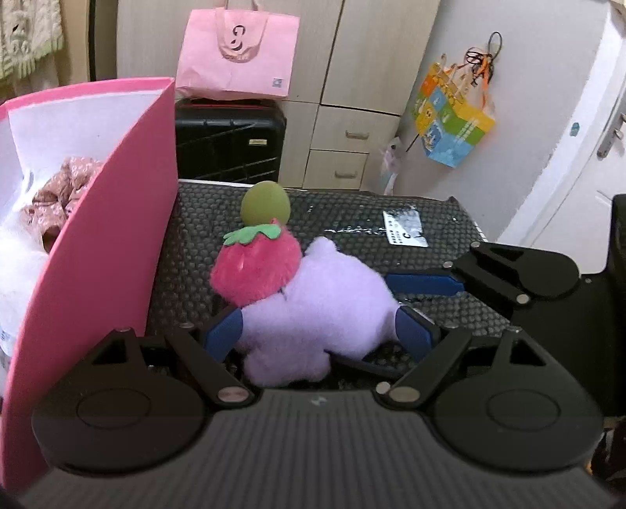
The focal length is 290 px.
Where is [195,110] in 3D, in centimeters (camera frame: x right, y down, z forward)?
(-32.9, -35.8, 68.8)

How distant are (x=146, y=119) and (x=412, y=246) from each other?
0.235 meters

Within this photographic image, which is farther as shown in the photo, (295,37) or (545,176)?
(295,37)

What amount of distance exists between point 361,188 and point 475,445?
1252 millimetres

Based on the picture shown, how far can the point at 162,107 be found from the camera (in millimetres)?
163

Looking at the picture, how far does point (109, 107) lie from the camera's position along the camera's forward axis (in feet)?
0.579

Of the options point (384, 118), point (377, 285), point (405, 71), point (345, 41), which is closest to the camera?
point (377, 285)

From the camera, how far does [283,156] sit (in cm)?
106.5

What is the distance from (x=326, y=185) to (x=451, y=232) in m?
0.968

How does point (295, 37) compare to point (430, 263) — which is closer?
point (430, 263)

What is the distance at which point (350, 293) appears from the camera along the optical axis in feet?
0.552

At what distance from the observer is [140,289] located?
0.154 m

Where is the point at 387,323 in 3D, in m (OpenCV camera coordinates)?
(0.044, 0.049, 0.170)

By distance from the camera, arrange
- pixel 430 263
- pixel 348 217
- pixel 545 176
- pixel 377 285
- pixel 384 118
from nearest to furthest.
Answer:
pixel 377 285 → pixel 430 263 → pixel 348 217 → pixel 545 176 → pixel 384 118

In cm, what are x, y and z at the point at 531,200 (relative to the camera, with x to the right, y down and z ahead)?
(49.8, -9.6, 53.9)

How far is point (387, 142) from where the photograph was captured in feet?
3.593

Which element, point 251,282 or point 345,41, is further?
point 345,41

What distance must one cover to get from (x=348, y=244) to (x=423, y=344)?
0.145 m

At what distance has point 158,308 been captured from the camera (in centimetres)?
17.2

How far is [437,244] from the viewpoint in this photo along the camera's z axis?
268 mm

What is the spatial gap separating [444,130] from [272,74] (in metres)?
0.477

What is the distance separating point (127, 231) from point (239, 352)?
3.56 inches

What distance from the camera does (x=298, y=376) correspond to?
0.148 meters
